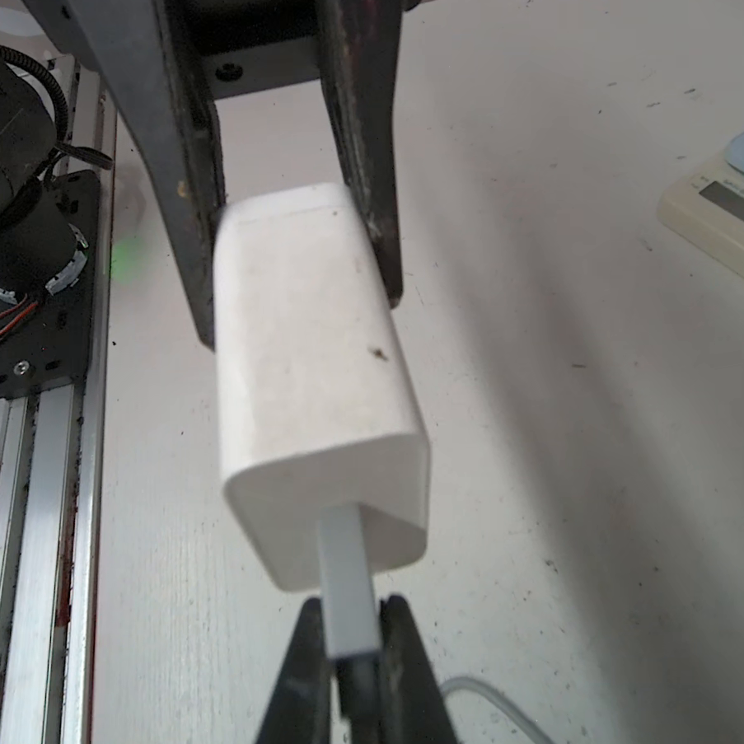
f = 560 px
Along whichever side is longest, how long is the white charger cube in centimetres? 5.6
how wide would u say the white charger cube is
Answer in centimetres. 2.9
